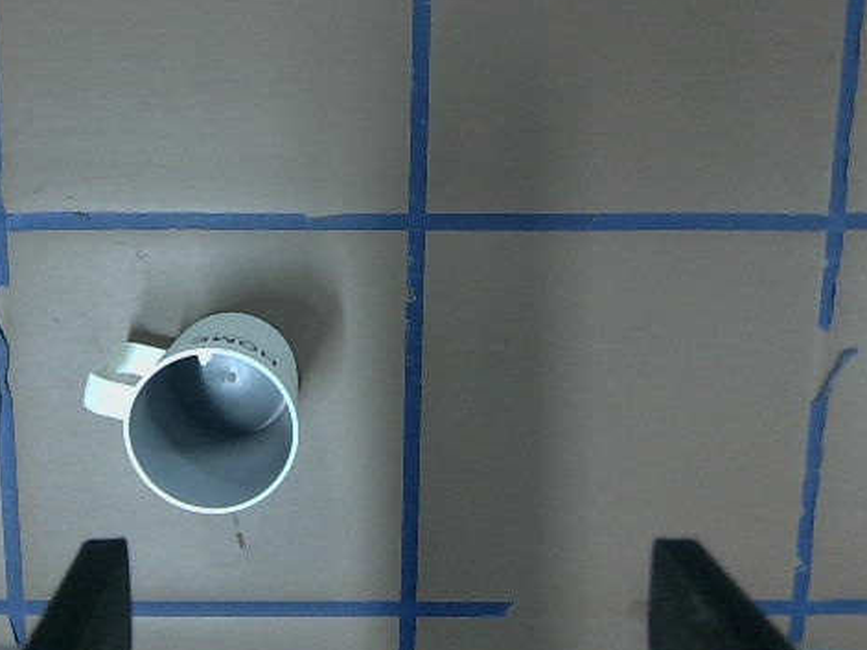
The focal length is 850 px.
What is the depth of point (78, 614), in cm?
12.0
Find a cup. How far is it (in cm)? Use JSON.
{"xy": [205, 406], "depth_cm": 50.7}
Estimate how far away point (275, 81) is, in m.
0.480
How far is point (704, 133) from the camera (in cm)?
48.3
